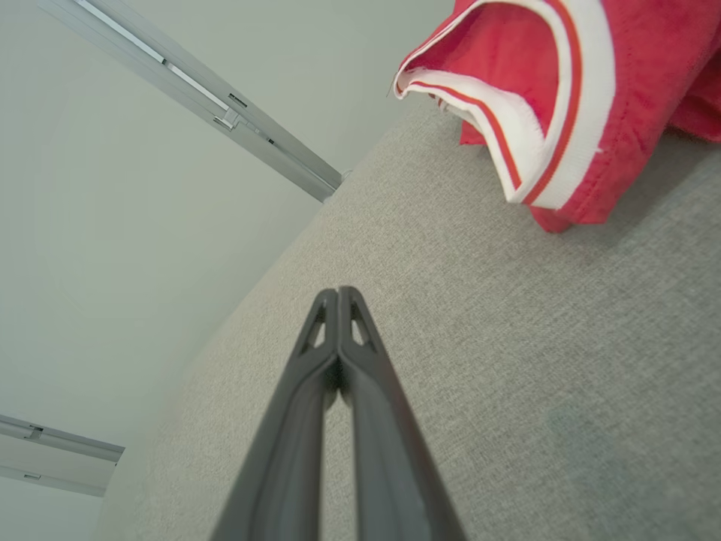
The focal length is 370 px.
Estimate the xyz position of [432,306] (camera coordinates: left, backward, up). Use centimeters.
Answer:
(-4.0, -21.1, -2.1)

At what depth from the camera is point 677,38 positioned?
0.124 metres

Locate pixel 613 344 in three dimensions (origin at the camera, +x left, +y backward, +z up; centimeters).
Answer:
(-9.4, -14.5, -2.8)

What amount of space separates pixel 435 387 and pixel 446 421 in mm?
17

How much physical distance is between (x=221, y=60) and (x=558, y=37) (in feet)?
1.643

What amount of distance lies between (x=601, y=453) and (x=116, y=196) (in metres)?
0.668

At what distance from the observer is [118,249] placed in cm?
60.5

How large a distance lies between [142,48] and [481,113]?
51.4 cm

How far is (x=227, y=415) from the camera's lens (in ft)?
1.078

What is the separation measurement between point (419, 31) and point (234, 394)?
0.559m

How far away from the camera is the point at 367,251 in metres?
0.282

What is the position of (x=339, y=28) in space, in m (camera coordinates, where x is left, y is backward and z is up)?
(0.030, -0.524, 0.345)

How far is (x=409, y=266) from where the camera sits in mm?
241

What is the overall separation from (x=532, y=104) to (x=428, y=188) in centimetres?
10.8

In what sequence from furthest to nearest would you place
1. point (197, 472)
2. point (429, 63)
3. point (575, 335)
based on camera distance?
1. point (197, 472)
2. point (429, 63)
3. point (575, 335)

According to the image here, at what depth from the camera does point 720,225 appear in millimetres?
139

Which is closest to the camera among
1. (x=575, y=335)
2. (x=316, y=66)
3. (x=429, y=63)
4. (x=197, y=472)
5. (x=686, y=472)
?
(x=686, y=472)

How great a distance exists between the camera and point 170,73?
498 millimetres

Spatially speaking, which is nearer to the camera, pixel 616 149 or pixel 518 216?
pixel 616 149

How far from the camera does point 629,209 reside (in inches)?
6.47

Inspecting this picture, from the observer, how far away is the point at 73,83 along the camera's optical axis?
472 millimetres

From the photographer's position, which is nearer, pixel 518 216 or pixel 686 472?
pixel 686 472
